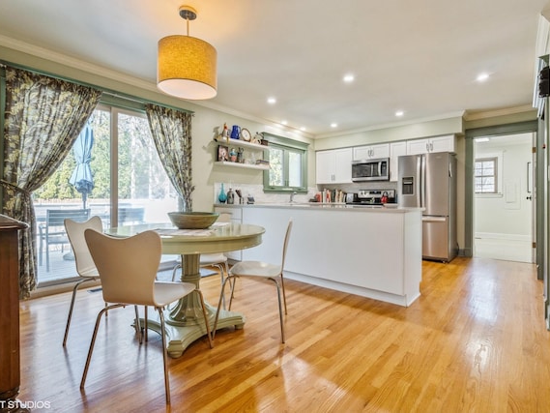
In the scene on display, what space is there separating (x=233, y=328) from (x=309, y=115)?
12.6 ft

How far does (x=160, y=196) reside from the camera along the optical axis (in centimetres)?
397

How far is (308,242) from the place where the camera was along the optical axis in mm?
3405

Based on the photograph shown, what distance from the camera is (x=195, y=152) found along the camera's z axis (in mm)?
4229

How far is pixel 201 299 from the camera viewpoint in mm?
1819

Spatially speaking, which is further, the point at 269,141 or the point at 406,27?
the point at 269,141

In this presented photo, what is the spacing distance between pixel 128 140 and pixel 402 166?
4264 millimetres

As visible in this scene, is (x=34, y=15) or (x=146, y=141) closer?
(x=34, y=15)

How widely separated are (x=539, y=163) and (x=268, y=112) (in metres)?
3.82

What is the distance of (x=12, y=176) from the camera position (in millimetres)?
2736

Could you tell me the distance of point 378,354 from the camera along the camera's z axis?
1.89 meters

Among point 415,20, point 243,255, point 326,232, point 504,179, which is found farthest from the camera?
point 504,179

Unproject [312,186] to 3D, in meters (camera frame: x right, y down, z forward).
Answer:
(0.85, -0.46, 6.50)

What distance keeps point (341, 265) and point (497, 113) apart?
389cm

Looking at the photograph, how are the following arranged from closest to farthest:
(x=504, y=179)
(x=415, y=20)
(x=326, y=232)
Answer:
(x=415, y=20), (x=326, y=232), (x=504, y=179)

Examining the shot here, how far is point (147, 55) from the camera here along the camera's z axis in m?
2.98

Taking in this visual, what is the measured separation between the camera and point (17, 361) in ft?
3.26

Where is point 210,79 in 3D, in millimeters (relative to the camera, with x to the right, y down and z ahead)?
(-468, -919, 2117)

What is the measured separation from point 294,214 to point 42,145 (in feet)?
8.84

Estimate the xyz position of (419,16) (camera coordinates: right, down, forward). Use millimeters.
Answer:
(1143, -1502, 2281)

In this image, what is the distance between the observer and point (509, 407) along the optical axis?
1.38m

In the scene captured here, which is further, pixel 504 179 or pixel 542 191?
pixel 504 179

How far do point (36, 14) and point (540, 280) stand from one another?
5.79 metres
